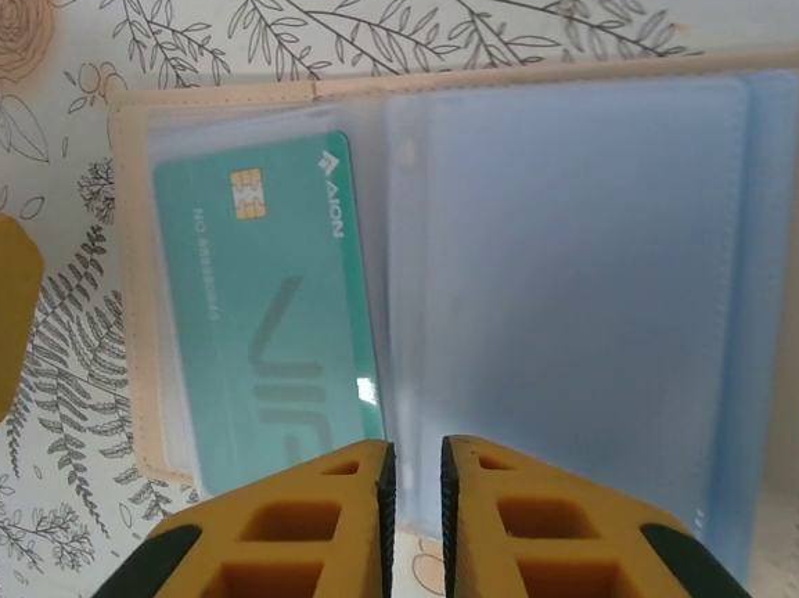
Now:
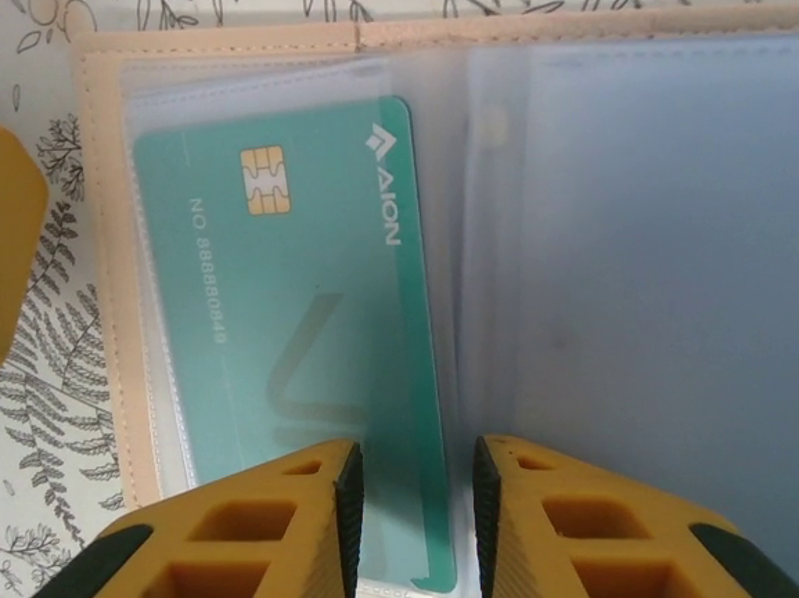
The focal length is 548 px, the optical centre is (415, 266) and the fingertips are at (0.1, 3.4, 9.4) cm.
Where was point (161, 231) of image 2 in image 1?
[172, 236]
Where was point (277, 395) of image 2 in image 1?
[256, 358]
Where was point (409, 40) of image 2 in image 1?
[349, 92]
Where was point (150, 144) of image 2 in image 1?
[165, 170]
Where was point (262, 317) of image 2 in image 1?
[245, 301]
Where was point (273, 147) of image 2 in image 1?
[253, 169]
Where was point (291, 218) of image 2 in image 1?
[266, 220]
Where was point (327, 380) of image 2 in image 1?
[292, 343]
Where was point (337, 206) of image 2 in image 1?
[298, 211]
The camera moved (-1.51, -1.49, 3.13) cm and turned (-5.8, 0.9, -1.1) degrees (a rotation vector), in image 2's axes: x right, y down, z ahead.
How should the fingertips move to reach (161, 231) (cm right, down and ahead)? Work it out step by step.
Match in image 1: (172, 236)
Lens distortion: small
Corrected for the turn = (172, 236) rotated by (5.8, -0.9, 1.1) degrees = (160, 175)
Parallax in y = 175 − 231 = -56 px
Pixels from centre = 175 − 266 = -91 px
Depth = (focal length × move down − pixels from centre × move ahead) / parallax = (548 × (-1.49) − (-91) × 3.13) / (-56) = (-816.52 − (-284.83)) / (-56) = -531.69 / (-56) = 9.5 cm
Right of the camera = (x − centre x) × depth / focal length = (161 − 415) × 9.5 / 548 = -4.4 cm
Down from the camera = (y − centre y) × depth / focal length = (231 − 266) × 9.5 / 548 = -0.6 cm
From the fingertips = (right, down, depth) − fingertips = (-4.4, -0.6, 9.5) − (0.1, 3.4, 9.4) = (-4.5, -4.0, 0.1) cm
Between the fingers? no
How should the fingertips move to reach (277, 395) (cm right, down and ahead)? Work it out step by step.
Match in image 1: (256, 358)
Lens distortion: small
Corrected for the turn = (256, 358) rotated by (5.8, -0.9, 1.1) degrees = (247, 299)
Parallax in y = 299 − 395 = -96 px
Pixels from centre = 299 − 266 = 33 px
Depth = (focal length × move down − pixels from centre × move ahead) / parallax = (548 × (-1.49) − 33 × 3.13) / (-96) = (-816.52 − 103.29) / (-96) = -919.81 / (-96) = 9.6 cm
Right of the camera = (x − centre x) × depth / focal length = (277 − 415) × 9.6 / 548 = -2.4 cm
Down from the camera = (y − centre y) × depth / focal length = (395 − 266) × 9.6 / 548 = 2.3 cm
From the fingertips = (right, down, depth) − fingertips = (-2.4, 2.3, 9.6) − (0.1, 3.4, 9.4) = (-2.5, -1.1, 0.2) cm
Between the fingers? maybe
